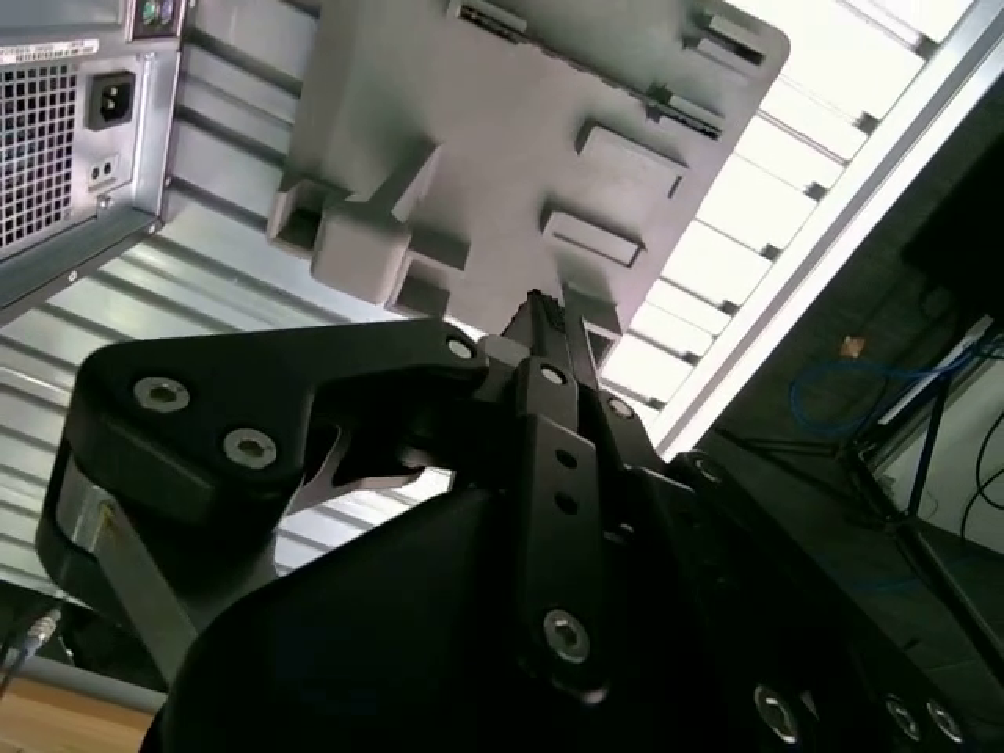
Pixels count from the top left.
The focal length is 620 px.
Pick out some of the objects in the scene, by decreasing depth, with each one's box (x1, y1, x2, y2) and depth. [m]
blue cable: [789, 340, 991, 436]; 1.039 m
metal computer case: [0, 0, 187, 323]; 0.273 m

